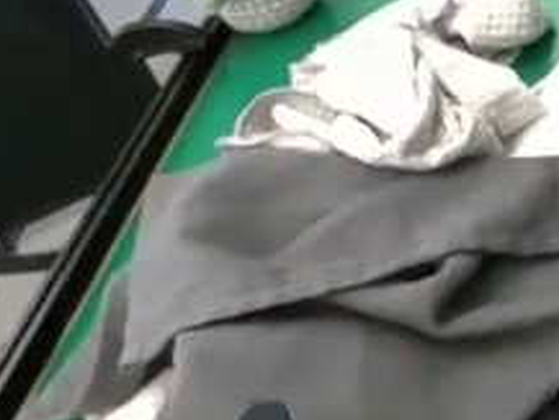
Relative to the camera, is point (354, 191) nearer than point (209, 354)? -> no
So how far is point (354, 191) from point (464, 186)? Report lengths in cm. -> They're about 6.2 centimeters apart.
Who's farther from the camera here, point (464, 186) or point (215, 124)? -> That would be point (215, 124).
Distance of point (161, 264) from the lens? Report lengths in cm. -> 42.6 centimeters.
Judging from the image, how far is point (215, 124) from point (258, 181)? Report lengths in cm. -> Around 21.2 centimeters.
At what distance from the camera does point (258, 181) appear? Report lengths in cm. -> Maybe 47.0 centimeters.
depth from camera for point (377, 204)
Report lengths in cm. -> I'd estimate 43.8 centimeters.
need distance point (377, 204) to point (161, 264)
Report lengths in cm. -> Roughly 11.4 centimeters.
